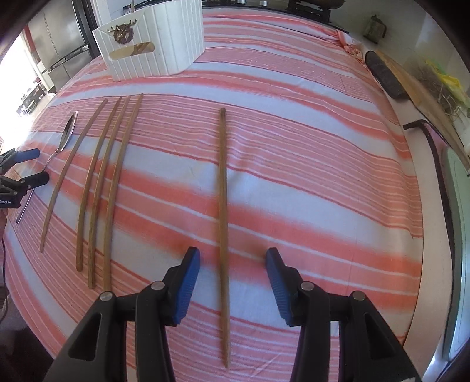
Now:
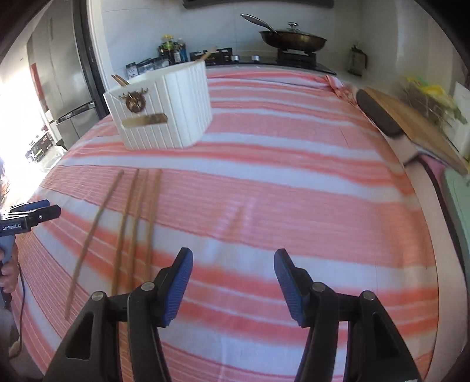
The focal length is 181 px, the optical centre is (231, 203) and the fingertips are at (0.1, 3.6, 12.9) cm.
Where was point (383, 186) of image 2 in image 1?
[378, 138]
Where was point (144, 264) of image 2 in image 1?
[112, 181]
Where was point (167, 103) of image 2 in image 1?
[155, 32]
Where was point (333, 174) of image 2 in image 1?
[323, 112]
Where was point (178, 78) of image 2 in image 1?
[167, 8]
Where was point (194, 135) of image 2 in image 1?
[181, 64]
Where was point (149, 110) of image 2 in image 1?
[137, 39]
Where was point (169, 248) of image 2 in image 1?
[138, 165]
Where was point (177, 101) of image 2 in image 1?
[165, 30]
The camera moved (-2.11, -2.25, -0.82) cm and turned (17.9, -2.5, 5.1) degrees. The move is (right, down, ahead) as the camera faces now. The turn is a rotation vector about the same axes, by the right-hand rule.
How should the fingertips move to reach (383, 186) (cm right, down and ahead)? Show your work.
In image 1: (378, 138)
Lens distortion: too large to triangulate
Depth by eye ~ 18.2 cm
Right of the camera ~ 20.9 cm
Down from the camera ~ -2.3 cm
Offset = (right, down, depth) - fingertips = (20.9, -2.3, 18.2) - (0.1, 3.6, 12.9) = (20.8, -5.9, 5.3) cm
Between the fingers? no
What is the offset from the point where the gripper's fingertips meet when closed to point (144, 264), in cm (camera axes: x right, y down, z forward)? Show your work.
In image 1: (112, 181)
Lens distortion: too large to triangulate
Depth by eye ~ 15.5 cm
Right of the camera ~ -8.5 cm
Down from the camera ~ 5.9 cm
Offset = (right, down, depth) - fingertips = (-8.5, 5.9, 15.5) - (0.1, 3.6, 12.9) = (-8.6, 2.3, 2.6) cm
Between the fingers? no
